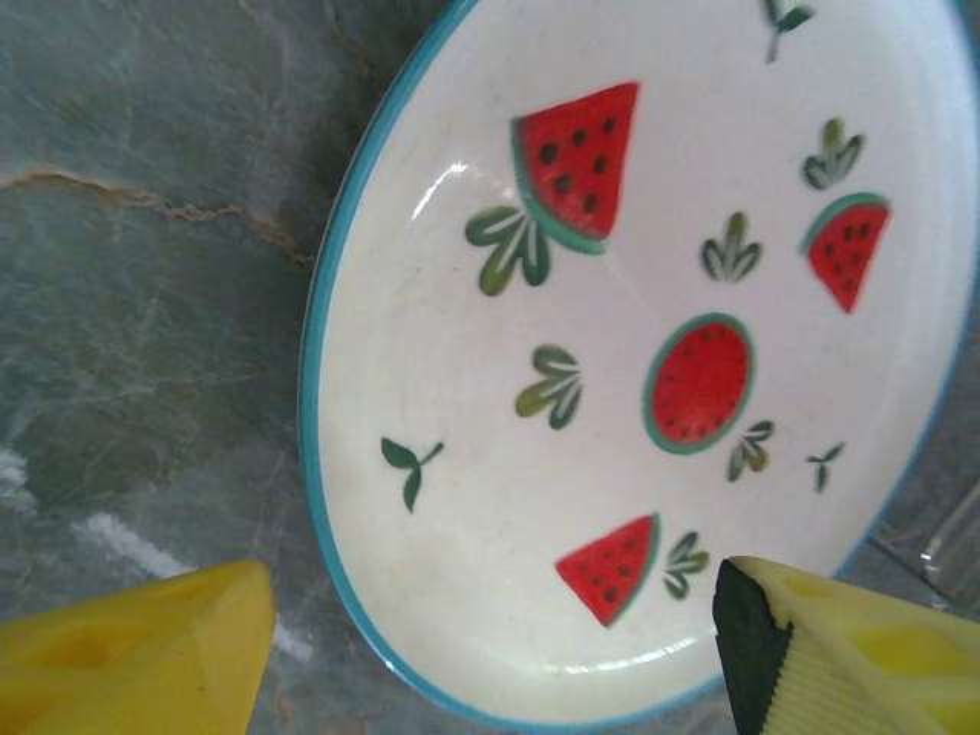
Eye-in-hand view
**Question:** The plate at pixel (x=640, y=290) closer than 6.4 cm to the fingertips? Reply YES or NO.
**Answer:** NO.

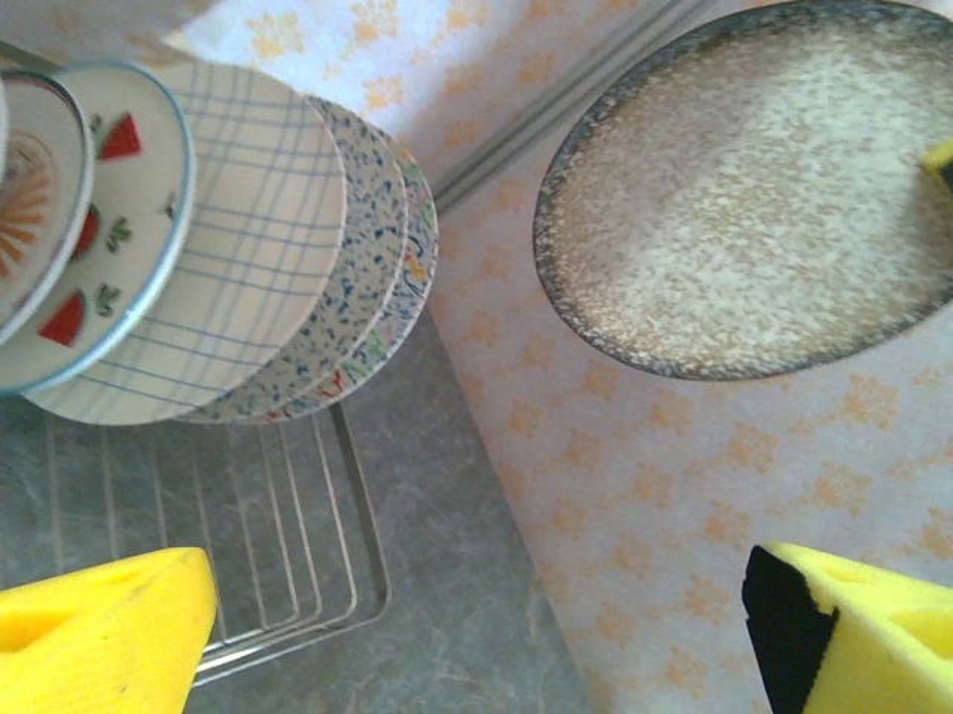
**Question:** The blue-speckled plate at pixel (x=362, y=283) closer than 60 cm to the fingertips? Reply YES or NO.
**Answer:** YES.

